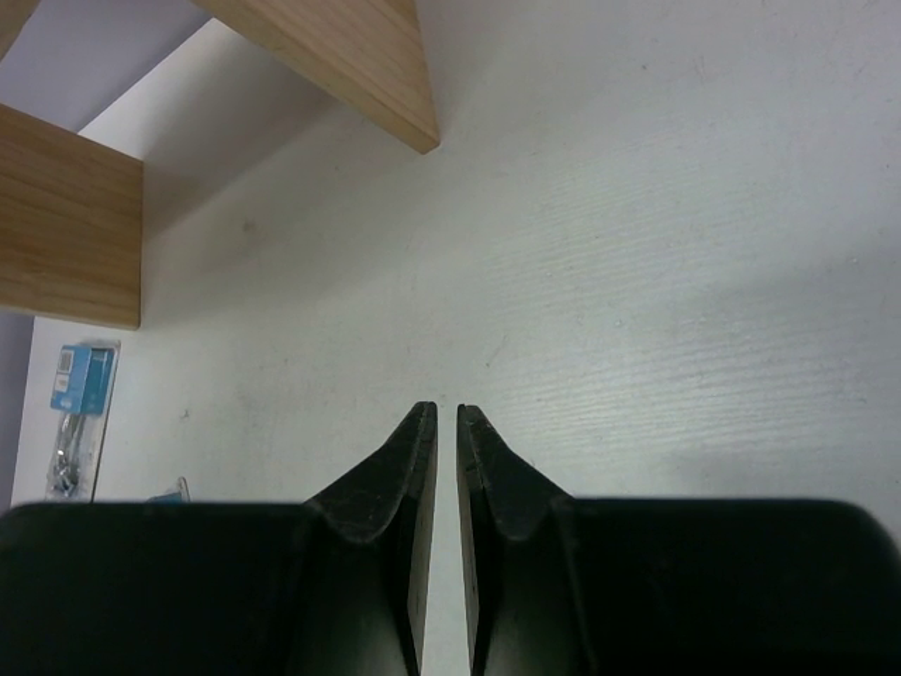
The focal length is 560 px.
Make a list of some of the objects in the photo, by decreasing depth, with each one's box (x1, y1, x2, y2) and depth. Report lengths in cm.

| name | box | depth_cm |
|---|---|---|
| wooden board | [0, 106, 142, 328] | 53.6 |
| wooden board | [194, 0, 439, 154] | 31.3 |

